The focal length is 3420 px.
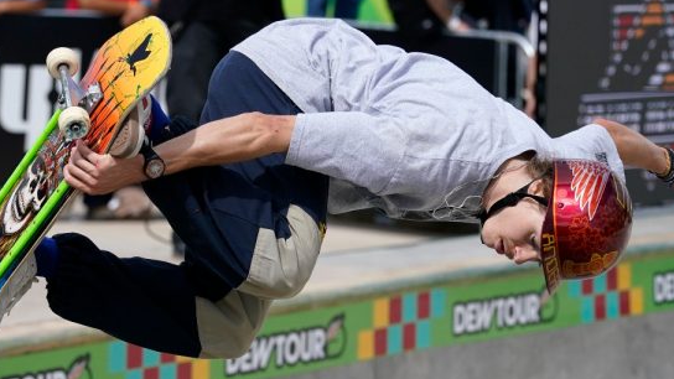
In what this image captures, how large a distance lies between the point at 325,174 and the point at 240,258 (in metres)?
0.32

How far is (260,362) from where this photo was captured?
13.3m

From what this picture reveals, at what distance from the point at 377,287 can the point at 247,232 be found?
4850 millimetres

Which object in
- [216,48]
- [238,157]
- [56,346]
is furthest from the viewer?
[216,48]

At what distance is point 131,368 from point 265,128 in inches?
141

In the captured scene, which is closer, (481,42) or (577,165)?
(577,165)

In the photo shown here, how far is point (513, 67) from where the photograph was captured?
19147 mm

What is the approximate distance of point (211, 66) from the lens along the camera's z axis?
16389 mm

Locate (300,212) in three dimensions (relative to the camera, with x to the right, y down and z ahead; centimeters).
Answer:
(-10, 6, 955)

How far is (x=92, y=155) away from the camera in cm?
896

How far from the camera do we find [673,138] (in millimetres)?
18436

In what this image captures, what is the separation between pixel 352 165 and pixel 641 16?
9249 mm

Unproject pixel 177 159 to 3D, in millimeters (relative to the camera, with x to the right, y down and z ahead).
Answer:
(-422, -80, 9066)

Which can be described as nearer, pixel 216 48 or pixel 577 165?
pixel 577 165

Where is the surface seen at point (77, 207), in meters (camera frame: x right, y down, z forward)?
(-1.62, 0.11, 21.31)

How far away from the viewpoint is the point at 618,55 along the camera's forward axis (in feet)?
58.7

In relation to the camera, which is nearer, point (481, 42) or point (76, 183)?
point (76, 183)

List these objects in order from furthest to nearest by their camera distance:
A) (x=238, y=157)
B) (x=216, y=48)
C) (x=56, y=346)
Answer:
(x=216, y=48) → (x=56, y=346) → (x=238, y=157)

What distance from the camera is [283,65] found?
9760 mm

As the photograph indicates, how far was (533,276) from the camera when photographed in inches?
605

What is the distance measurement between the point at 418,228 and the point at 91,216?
195cm

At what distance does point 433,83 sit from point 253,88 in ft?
1.89

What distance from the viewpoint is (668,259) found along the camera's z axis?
16646mm
